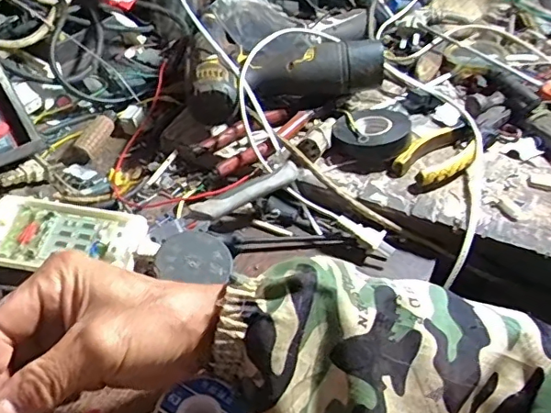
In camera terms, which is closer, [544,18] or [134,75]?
[134,75]

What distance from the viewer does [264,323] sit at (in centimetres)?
28.7

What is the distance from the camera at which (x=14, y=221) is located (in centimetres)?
43.6

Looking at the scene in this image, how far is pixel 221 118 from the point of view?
519 millimetres

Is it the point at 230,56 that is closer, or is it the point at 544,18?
the point at 230,56

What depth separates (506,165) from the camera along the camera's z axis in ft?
1.727

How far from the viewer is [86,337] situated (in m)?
0.263

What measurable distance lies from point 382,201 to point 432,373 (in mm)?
196

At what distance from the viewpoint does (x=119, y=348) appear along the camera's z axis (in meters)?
0.266

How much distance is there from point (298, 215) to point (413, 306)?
0.185 meters

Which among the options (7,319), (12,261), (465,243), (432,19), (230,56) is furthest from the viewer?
(432,19)

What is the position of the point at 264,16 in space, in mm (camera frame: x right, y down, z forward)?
(-13, -227, 637)

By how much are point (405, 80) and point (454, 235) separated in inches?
8.21

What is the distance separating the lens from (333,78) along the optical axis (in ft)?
1.719

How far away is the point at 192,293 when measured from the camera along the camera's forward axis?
0.985 ft

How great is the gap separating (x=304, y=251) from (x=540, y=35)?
18.26 inches

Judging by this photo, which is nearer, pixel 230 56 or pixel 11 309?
pixel 11 309

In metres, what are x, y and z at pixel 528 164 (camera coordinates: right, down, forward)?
(0.250, -0.041, 0.528)

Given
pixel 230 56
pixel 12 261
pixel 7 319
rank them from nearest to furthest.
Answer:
pixel 7 319 → pixel 12 261 → pixel 230 56

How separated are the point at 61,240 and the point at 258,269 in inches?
6.35

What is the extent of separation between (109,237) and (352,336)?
0.718 ft

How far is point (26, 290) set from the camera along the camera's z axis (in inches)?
10.86

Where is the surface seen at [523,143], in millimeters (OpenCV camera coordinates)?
(255, -64, 548)
